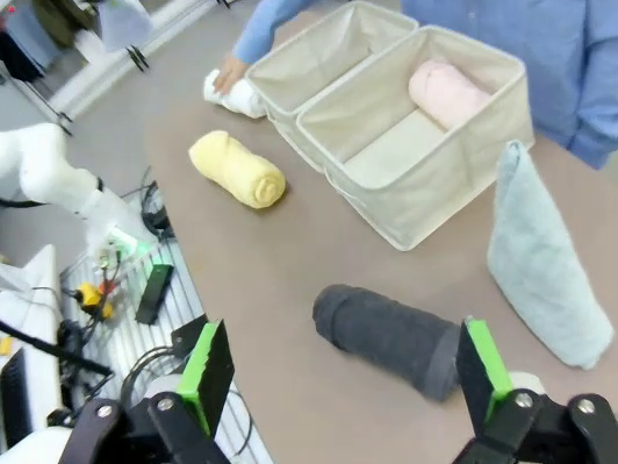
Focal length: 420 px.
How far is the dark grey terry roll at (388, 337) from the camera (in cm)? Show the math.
Real size ≈ 7.9 cm
Edges: (376, 367), (402, 304)
Apparent size = √((402 − 376)² + (367 − 304)²) = 68 px
Depth = focal length × real size ÷ apparent size = 420 × 7.9 ÷ 68 = 48.8 cm
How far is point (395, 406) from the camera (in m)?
0.472
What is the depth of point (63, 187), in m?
0.825
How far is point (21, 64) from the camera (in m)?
3.094
